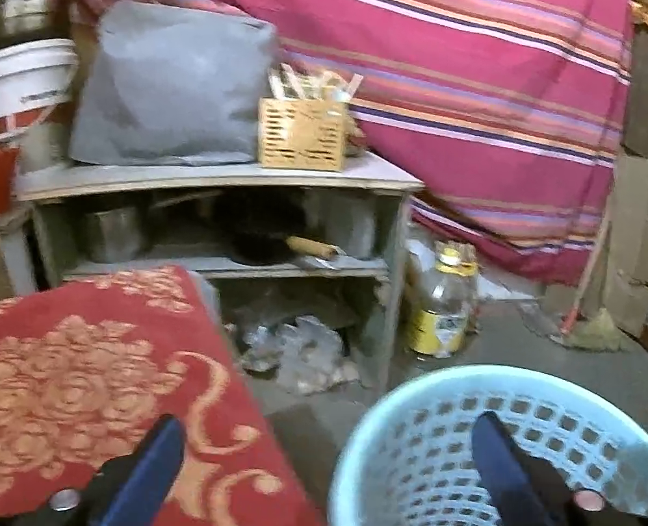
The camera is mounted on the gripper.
Tell me the distance from the viewpoint to the spot at pixel column 52, row 284. [metres]
Answer: 0.700
I'd like the distance from the camera to the spot at pixel column 646, row 286. [metres]
Answer: 1.206
I need to know: is the spot at pixel column 203, row 450 over 0.5 m from the camera? Return a boolean.
Answer: false
Depth to the spot at pixel column 144, row 199, please. [metres]
Answer: 0.818
Work out how far the spot at pixel column 144, row 199 is from the spot at pixel column 419, row 25. [metres]
Answer: 0.822
How far into the scene is the spot at pixel column 419, row 25, counting from the camera? [metres]
Answer: 0.925
I'd like to know which is nearer the camera: the spot at pixel column 296, row 327 or the spot at pixel column 560, row 317.
Answer: spot at pixel column 296, row 327
